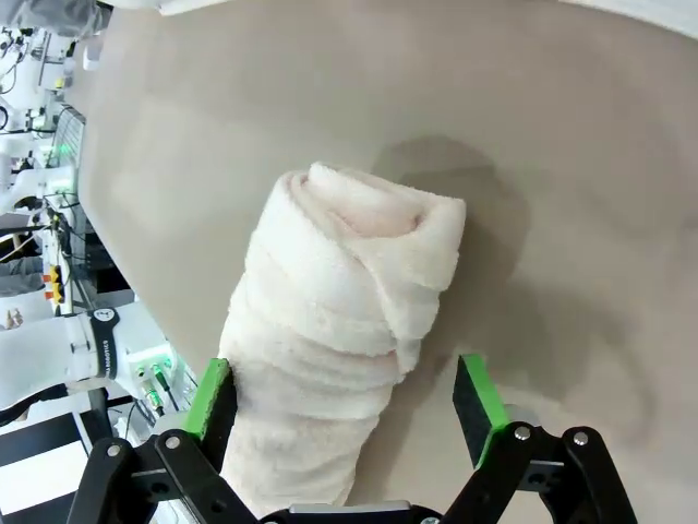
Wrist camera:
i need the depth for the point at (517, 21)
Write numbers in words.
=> thirteen centimetres
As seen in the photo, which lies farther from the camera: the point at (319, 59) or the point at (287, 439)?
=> the point at (319, 59)
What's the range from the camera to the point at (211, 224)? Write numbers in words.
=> twenty-nine centimetres
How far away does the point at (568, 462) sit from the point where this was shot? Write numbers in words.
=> eight centimetres
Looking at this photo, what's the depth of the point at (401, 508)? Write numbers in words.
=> seven centimetres
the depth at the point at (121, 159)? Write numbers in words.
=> forty-three centimetres
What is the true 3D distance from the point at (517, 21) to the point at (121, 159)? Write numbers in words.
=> forty-six centimetres
